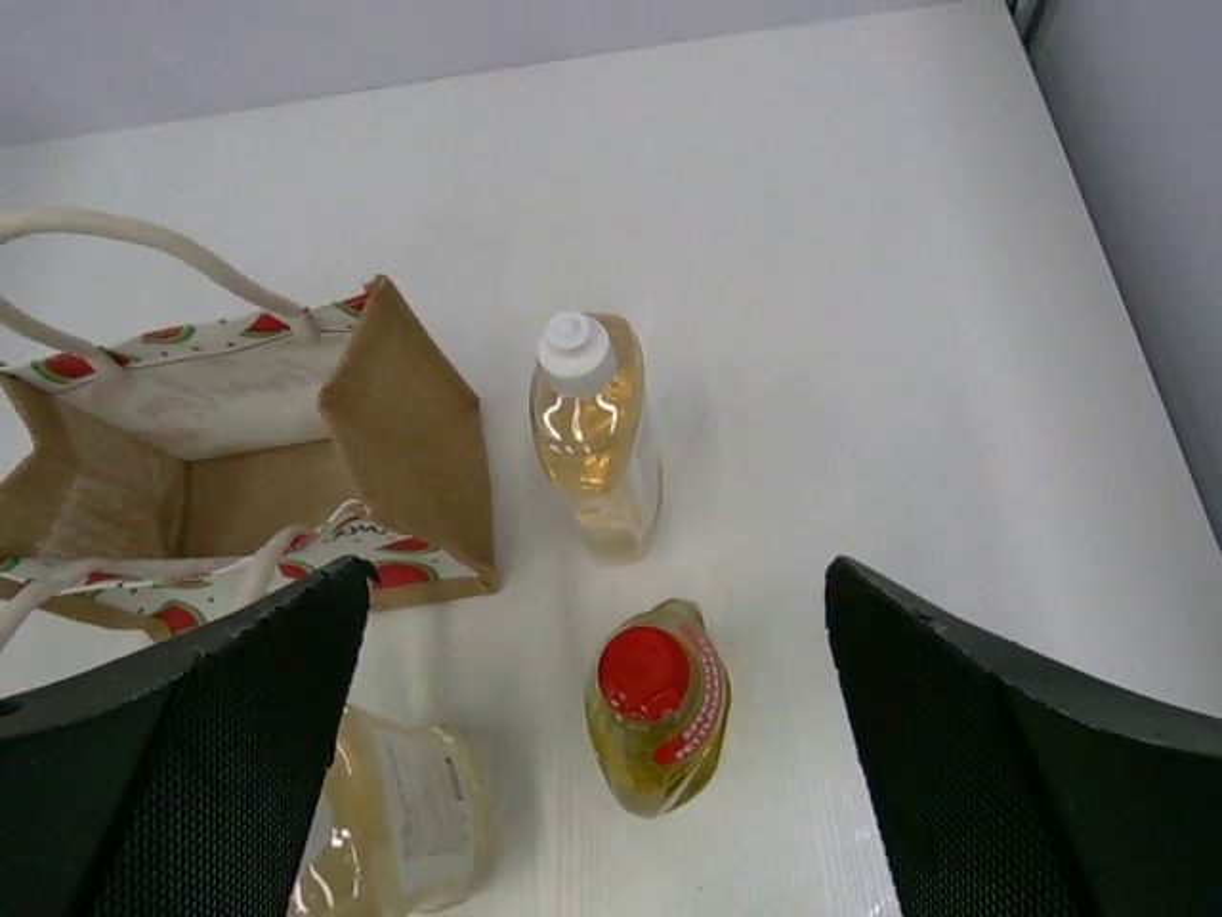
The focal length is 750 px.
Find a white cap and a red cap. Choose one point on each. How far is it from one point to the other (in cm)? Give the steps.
White cap: at (575, 344), depth ~ 30.2 cm
Red cap: at (642, 663), depth ~ 23.4 cm
Difference across the image ~ 11.3 cm
Depth difference = 30.2 - 23.4 = 6.8 cm
Straight-line distance = sqrt(difference across the image**2 + depth difference**2) = sqrt(11.3**2 + 6.8**2) = 13.2 cm
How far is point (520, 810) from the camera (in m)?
0.41
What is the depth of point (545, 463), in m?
0.33
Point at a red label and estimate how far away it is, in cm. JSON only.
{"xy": [701, 726], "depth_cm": 26.5}
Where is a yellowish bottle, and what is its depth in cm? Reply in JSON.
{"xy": [592, 430], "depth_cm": 32.3}
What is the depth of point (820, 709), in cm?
40.9
